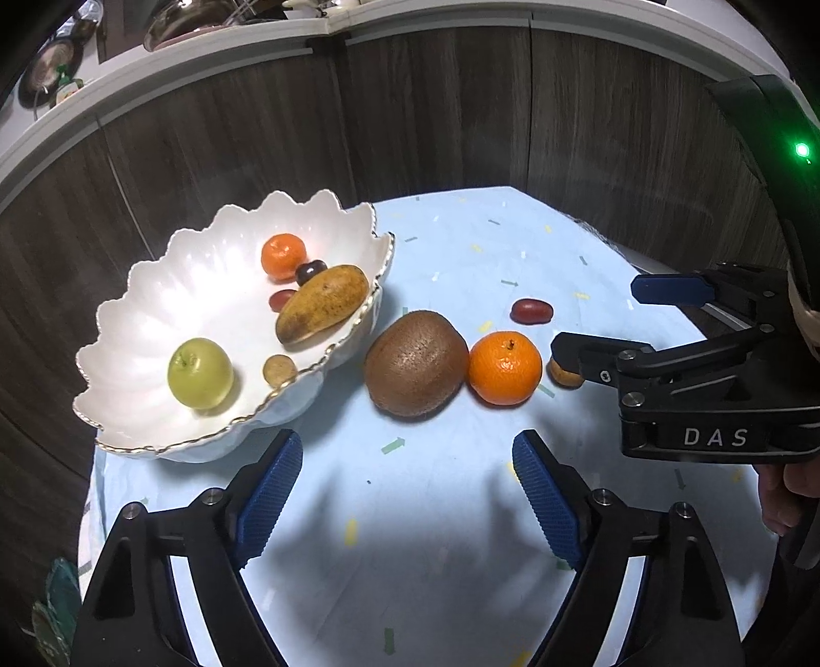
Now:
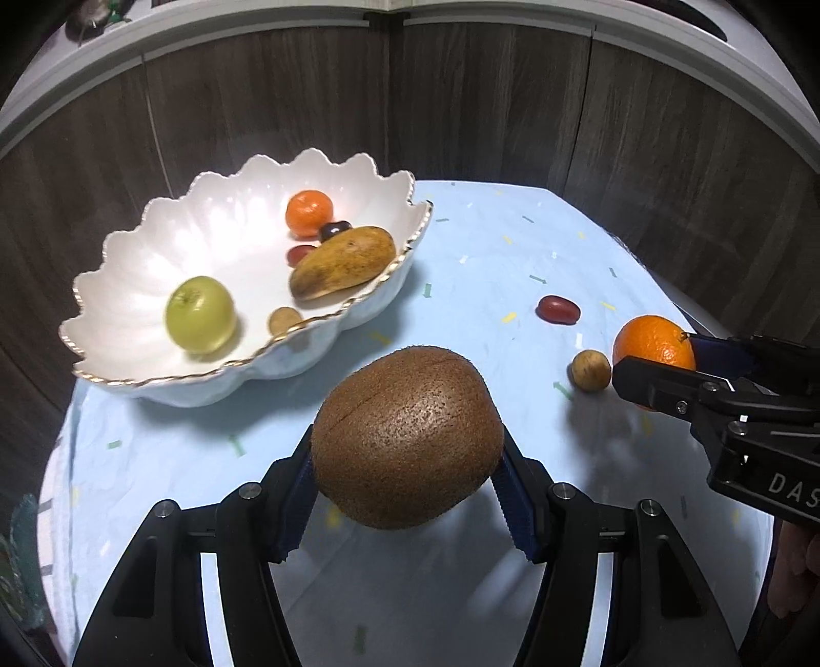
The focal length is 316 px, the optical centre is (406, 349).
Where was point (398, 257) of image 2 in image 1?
[370, 295]
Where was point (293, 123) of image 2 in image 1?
[255, 163]
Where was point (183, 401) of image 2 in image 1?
[199, 458]
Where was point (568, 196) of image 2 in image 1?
[532, 189]
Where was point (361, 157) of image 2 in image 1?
[323, 193]
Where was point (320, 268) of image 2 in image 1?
[301, 313]
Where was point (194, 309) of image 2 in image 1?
[194, 370]
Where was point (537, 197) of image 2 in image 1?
[500, 198]
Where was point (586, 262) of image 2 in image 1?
[556, 256]
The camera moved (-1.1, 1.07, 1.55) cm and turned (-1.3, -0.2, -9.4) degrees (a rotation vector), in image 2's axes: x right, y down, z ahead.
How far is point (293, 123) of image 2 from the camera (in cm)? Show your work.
Match in image 1: (255, 163)
Lens distortion: too large to triangulate
Estimated depth ≈ 40.6 cm
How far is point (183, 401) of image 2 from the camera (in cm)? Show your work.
Match in image 1: (199, 458)
Lens distortion: too large to triangulate
Estimated depth ≈ 11.5 cm
